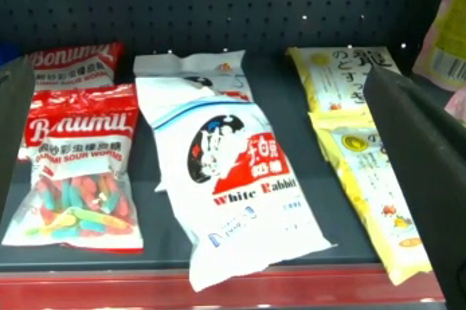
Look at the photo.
The white candy bag located at (243, 215) to the yellow bag located at (351, 144), how far? (Unit: cm)
16.0 centimetres.
Measure longest side of the white candy bag located at (243, 215). (Unit: cm)
18.1 centimetres.
Width of the white candy bag located at (243, 215) please. (Unit: cm)
11.6 centimetres.
nearer the camera? the yellow bag located at (351, 144) or the white candy bag located at (243, 215)
The white candy bag.
